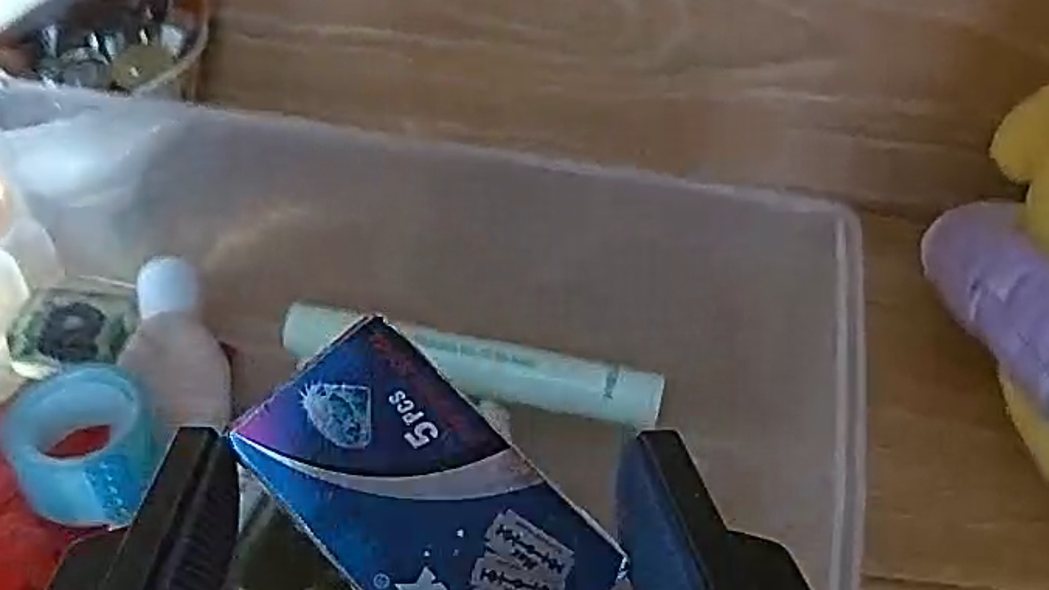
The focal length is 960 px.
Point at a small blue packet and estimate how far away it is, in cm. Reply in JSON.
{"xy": [477, 559], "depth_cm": 11.0}
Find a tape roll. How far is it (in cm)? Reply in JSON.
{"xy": [89, 489], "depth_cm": 20.3}
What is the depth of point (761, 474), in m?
0.234
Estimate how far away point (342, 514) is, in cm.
11.3
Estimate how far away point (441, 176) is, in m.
0.236
